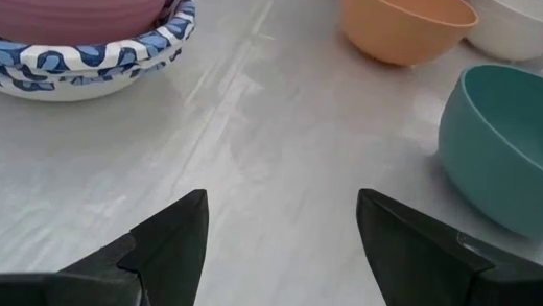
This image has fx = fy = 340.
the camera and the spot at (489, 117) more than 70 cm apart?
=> no
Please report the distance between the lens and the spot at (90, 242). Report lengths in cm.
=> about 17.0 cm
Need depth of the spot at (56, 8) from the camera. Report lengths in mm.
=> about 167 mm
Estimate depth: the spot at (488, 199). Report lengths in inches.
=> about 9.4 in
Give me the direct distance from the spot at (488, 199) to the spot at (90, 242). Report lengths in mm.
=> about 251 mm
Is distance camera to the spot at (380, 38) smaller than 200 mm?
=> no
